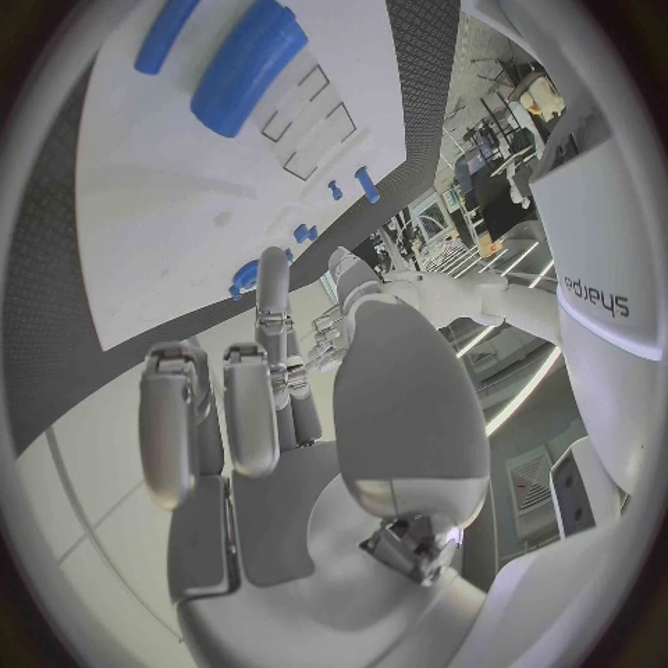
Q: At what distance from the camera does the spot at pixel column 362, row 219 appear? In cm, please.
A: The spot at pixel column 362, row 219 sits about 45.4 centimeters away.
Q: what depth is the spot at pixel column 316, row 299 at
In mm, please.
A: That's 1178 millimeters.
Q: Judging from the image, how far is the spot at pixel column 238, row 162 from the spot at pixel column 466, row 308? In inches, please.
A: roughly 19.0 inches
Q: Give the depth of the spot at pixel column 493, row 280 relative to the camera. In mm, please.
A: Depth: 351 millimeters.
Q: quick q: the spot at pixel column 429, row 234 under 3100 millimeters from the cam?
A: yes
